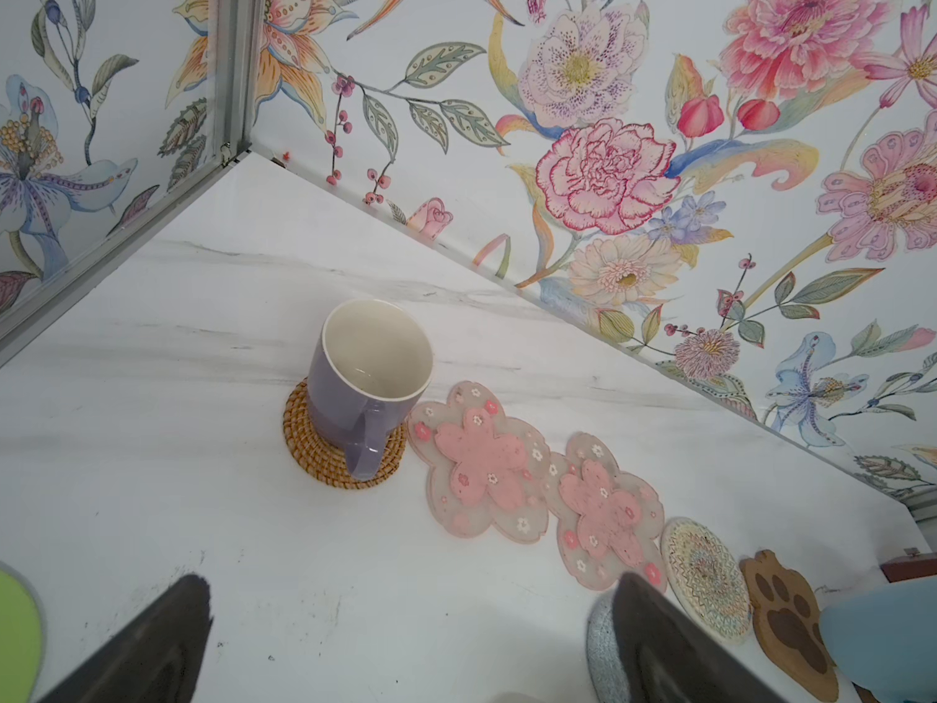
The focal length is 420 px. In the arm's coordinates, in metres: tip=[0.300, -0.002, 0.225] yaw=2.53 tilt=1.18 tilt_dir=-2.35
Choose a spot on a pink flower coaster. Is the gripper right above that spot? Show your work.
Pink flower coaster: pixel (485, 453)
Spot straight below the gripper: (275, 682)
Error right in the image ≈ 0.165 m
Error up in the image ≈ 0.169 m
Image right, in the arm's axes = (cos(yaw), sin(yaw)) = (cos(2.53), sin(2.53)) = (-0.819, 0.574)
Image up, in the arm's axes = (-sin(yaw), cos(yaw)) = (-0.574, -0.819)
Move = error right × image right + error up × image up = 0.165 × (-0.819, 0.574) + 0.169 × (-0.574, -0.819) = (-0.232, -0.044) m
New position = tip + move = (0.300, -0.002) + (-0.232, -0.044) = (0.068, -0.046) m
Length of the move = √((-0.232)² + (-0.044)²) = 0.236 m
Lined up (within 0.02 m)? 0.236 ≥ 0.02, so no
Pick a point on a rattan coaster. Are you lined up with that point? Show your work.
Rattan coaster: pixel (320, 458)
Spot straight below the gripper: (275, 682)
Error right in the image ≈ 0.008 m
Error up in the image ≈ 0.134 m
Image right, in the arm's axes = (cos(yaw), sin(yaw)) = (cos(2.53), sin(2.53)) = (-0.819, 0.574)
Image up, in the arm's axes = (-sin(yaw), cos(yaw)) = (-0.574, -0.819)
Move = error right × image right + error up × image up = 0.008 × (-0.819, 0.574) + 0.134 × (-0.574, -0.819) = (-0.083, -0.105) m
New position = tip + move = (0.300, -0.002) + (-0.083, -0.105) = (0.217, -0.107) m
Length of the move = √((-0.083)² + (-0.105)²) = 0.134 m
Lined up (within 0.02 m)? 0.134 ≥ 0.02, so no
